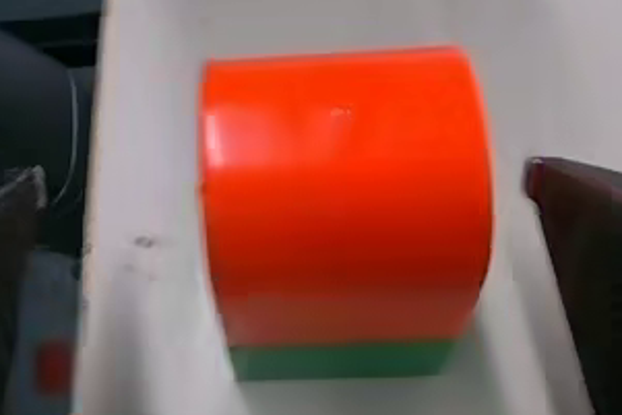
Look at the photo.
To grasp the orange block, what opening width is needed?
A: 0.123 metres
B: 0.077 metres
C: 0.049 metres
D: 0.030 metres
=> D
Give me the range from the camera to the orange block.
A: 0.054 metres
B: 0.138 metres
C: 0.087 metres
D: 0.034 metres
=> C
